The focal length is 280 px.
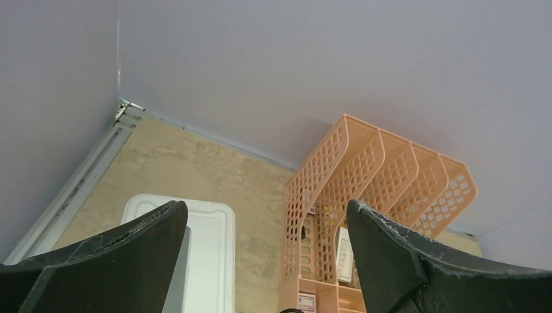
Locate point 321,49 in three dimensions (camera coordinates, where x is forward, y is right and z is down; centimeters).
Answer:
(52.3, 7.8, -20.4)

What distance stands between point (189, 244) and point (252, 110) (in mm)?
321

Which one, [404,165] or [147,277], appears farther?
[404,165]

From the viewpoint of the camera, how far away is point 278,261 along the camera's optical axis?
603 millimetres

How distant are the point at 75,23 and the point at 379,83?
1.738ft

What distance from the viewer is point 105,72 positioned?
55.6cm

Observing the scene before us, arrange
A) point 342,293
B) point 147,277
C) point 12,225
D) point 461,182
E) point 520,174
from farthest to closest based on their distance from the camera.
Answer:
point 520,174
point 461,182
point 342,293
point 12,225
point 147,277

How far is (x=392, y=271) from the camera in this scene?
0.090 metres

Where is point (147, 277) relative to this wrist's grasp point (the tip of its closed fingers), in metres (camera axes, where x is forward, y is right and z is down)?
(-0.045, -0.042, 0.019)

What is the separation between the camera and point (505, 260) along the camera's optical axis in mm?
856

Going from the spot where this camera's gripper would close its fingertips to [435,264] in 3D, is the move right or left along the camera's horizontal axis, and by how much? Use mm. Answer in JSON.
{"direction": "right", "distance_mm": 45}

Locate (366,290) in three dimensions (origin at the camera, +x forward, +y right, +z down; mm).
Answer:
(116, 36, 55)

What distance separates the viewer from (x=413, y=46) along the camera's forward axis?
0.495 metres

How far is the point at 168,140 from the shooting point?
0.667m

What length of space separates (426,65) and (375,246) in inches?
20.50

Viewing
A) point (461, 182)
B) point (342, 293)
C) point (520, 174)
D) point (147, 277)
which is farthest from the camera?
point (520, 174)

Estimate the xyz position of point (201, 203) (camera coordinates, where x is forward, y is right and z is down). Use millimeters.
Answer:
(593, -167, 93)

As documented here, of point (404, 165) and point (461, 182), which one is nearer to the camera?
point (404, 165)

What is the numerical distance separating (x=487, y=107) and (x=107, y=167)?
0.792 meters

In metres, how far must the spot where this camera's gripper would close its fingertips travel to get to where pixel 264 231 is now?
0.502

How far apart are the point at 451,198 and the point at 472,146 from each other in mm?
139

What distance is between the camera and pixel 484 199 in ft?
2.595

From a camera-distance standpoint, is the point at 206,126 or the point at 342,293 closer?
the point at 342,293

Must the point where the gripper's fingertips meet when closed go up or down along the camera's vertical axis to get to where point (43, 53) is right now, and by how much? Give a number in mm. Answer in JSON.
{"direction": "up", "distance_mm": 168}

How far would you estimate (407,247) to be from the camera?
8.3 cm

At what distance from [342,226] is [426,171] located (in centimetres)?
22.2

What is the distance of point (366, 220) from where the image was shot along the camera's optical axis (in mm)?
116
